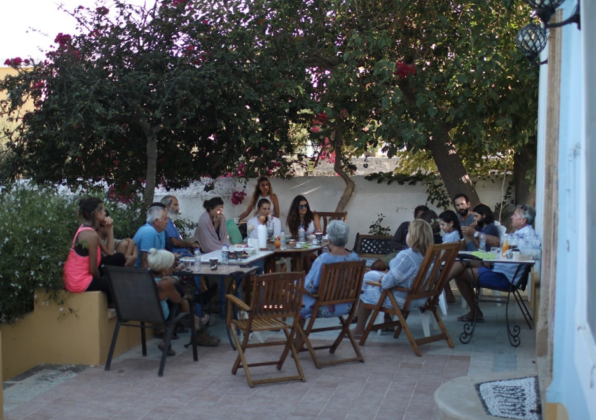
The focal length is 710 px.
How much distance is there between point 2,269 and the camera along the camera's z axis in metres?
5.88

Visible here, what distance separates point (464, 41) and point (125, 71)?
420cm

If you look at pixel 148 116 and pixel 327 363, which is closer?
pixel 327 363

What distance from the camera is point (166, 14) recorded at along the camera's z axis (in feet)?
27.9

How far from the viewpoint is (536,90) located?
363 inches

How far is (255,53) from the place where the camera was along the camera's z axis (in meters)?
9.16

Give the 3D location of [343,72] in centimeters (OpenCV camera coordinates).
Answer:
(58, -175, 912)

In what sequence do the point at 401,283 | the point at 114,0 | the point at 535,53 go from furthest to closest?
the point at 114,0, the point at 401,283, the point at 535,53

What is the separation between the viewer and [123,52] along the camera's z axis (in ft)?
27.5

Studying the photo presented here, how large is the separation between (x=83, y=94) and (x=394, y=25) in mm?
4387

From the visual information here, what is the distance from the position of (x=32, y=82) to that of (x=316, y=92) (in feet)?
12.7

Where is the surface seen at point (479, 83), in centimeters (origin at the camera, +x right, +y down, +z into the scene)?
(222, -154, 871)

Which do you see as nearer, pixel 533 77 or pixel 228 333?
pixel 228 333

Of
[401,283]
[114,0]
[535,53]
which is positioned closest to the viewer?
[535,53]

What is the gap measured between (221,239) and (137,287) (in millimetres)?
2994

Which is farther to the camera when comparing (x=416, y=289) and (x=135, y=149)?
(x=135, y=149)

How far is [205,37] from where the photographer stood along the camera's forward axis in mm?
8667

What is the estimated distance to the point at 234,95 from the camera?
8825mm

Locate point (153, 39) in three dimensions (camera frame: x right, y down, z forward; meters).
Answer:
(-1.72, -2.04, 8.52)

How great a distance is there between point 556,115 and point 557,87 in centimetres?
22

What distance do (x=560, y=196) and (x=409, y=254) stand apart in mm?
2316

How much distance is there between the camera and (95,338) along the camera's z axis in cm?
618

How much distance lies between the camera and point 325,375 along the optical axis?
229 inches
